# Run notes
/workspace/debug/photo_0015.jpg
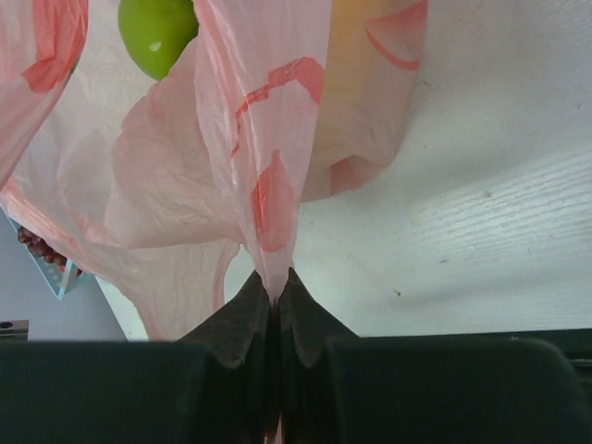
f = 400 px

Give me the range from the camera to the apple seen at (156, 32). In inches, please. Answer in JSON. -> {"answer_in": 11.1}
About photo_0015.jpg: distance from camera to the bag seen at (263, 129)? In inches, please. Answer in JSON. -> {"answer_in": 4.8}
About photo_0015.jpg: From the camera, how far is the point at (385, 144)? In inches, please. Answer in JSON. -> {"answer_in": 10.4}
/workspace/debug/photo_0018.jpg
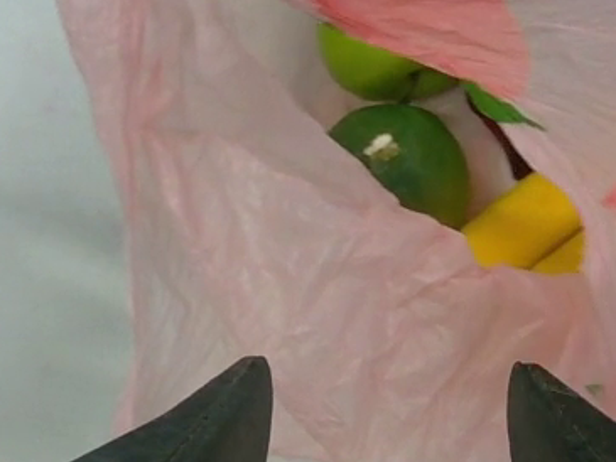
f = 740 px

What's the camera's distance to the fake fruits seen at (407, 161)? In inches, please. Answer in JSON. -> {"answer_in": 12.9}
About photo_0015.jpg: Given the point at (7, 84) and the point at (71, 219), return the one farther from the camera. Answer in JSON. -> {"answer": "point at (71, 219)"}
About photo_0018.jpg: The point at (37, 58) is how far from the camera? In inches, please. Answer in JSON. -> {"answer_in": 17.3}
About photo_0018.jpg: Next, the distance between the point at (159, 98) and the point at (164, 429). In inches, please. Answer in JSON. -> {"answer_in": 6.3}
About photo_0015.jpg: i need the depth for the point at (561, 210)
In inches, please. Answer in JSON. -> {"answer_in": 8.7}
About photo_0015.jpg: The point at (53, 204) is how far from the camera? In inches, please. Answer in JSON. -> {"answer_in": 9.7}
